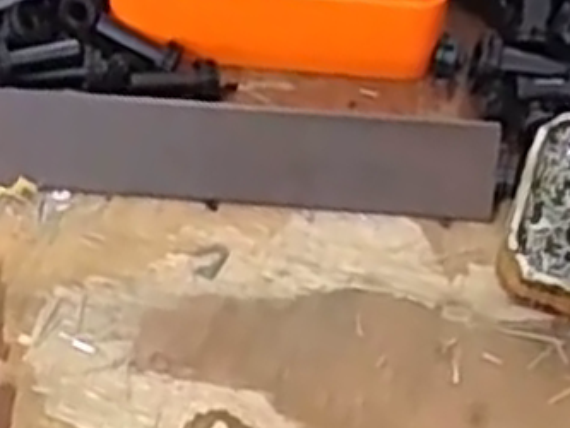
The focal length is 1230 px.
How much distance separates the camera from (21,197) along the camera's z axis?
1.595 feet

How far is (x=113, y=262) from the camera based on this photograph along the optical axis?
472 mm

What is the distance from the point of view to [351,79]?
21.01 inches

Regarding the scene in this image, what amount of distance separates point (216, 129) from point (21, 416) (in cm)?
13.8

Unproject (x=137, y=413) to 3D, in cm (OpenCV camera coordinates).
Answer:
(-5.2, 7.1, 43.2)

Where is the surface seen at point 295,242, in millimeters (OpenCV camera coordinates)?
(4, 11, 482)

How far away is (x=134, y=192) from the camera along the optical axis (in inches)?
19.31

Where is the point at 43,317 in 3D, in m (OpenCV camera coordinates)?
(-0.090, 0.039, 0.453)

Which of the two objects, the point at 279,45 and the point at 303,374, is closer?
the point at 303,374

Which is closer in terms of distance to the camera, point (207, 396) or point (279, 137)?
point (207, 396)

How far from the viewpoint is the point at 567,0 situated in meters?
0.539

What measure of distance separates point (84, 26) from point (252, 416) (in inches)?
7.56

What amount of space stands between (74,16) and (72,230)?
103mm

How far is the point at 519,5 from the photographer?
0.538m

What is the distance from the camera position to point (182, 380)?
44.1 centimetres

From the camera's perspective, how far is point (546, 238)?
473 mm

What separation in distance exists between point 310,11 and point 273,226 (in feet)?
0.327

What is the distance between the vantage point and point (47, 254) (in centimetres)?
47.2

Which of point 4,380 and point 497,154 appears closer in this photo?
point 4,380

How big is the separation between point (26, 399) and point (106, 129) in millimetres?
116

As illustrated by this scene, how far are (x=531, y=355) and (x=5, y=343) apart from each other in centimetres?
19.3
